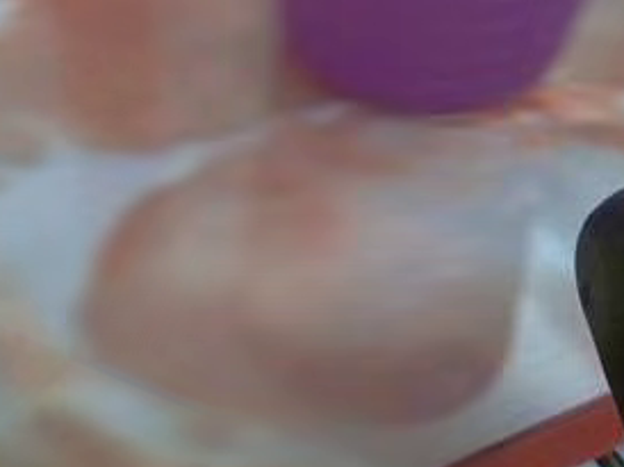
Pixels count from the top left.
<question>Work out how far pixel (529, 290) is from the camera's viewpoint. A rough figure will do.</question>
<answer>Approx. 5 in</answer>
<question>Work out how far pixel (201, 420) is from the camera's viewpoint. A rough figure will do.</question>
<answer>Approx. 5 in</answer>
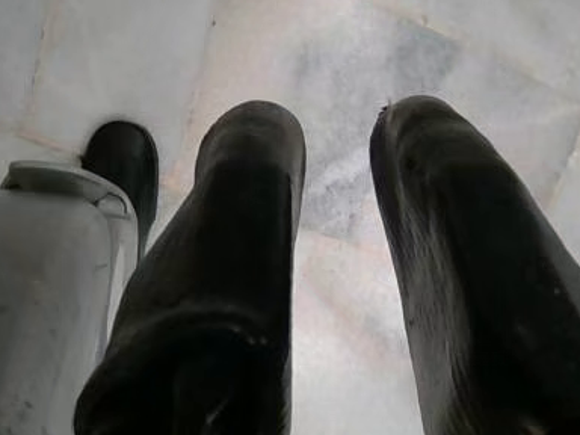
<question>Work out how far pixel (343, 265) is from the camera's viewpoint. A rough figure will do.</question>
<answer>Approx. 27 in</answer>
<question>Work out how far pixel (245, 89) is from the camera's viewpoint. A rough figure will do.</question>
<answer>Approx. 25 in</answer>
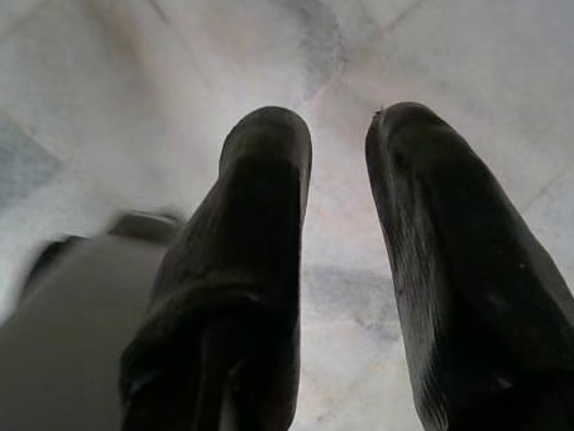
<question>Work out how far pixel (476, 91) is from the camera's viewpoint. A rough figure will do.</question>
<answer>Approx. 27 in</answer>
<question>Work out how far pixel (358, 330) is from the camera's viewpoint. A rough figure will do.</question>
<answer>Approx. 27 in</answer>
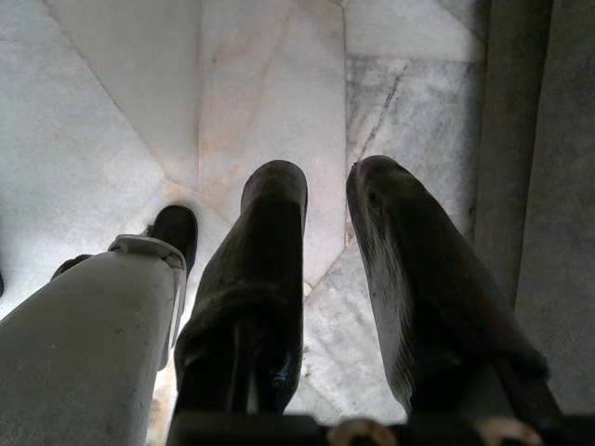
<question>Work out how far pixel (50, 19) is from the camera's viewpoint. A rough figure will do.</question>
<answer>Approx. 22 in</answer>
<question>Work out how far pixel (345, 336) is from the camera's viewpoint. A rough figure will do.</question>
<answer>Approx. 29 in</answer>
